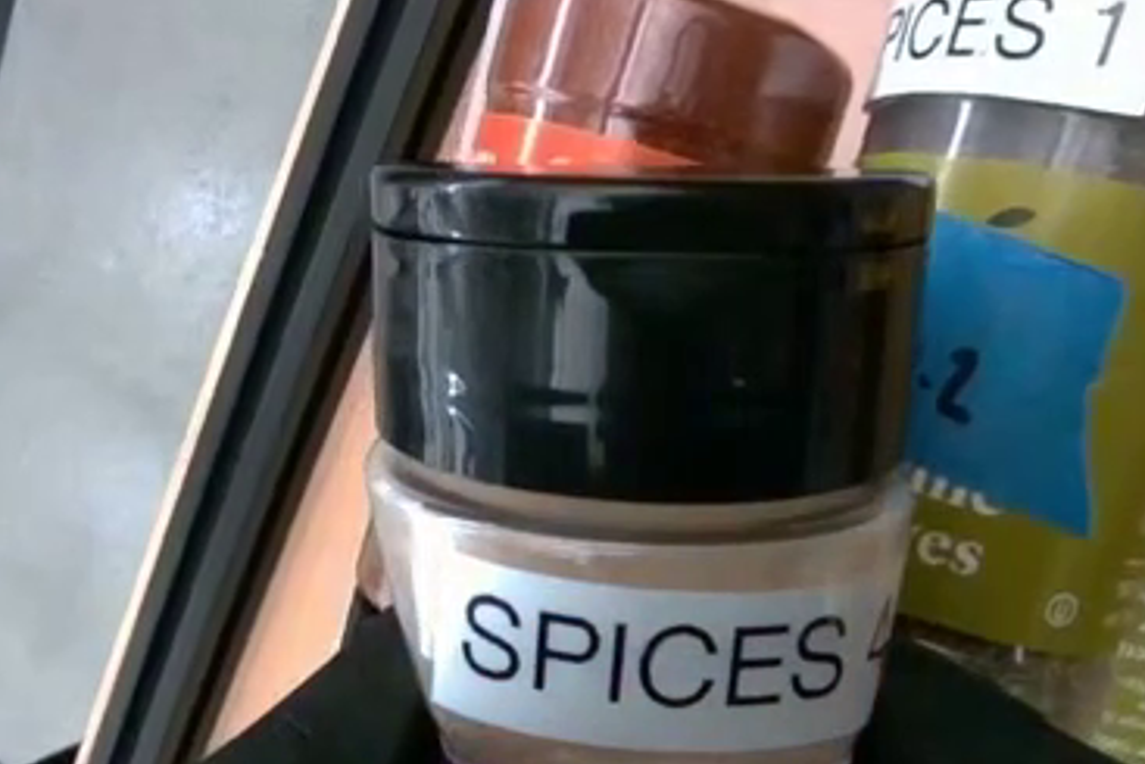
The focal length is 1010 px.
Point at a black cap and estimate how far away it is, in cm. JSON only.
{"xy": [650, 325], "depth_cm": 6.1}
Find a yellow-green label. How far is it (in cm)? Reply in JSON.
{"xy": [1081, 341], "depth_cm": 9.3}
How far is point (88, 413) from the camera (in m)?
1.445
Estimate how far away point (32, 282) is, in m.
1.477
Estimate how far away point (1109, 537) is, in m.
0.099
